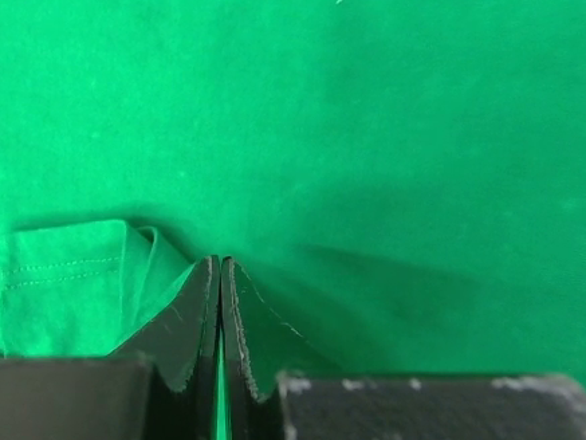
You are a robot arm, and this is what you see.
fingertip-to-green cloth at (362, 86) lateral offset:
1.6 inches to the right
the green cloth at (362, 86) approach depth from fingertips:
1.5 inches
